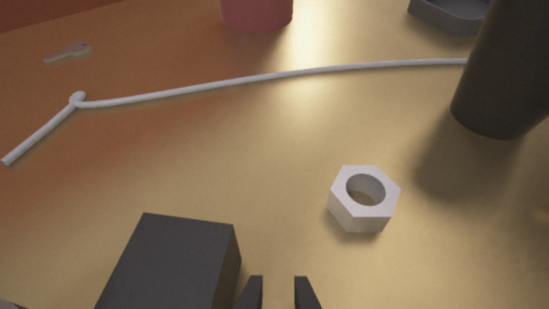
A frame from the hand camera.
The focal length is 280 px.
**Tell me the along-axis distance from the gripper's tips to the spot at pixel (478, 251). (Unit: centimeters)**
3.6 centimeters.

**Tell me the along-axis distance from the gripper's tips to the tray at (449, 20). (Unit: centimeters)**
19.2 centimeters.

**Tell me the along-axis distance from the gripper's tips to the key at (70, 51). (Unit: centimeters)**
16.6 centimeters.

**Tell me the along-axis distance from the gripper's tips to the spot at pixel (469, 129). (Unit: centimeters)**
9.7 centimeters.

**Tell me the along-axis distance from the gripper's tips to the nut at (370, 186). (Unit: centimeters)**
5.3 centimeters.

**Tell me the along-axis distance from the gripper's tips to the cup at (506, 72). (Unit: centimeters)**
6.0 centimeters.

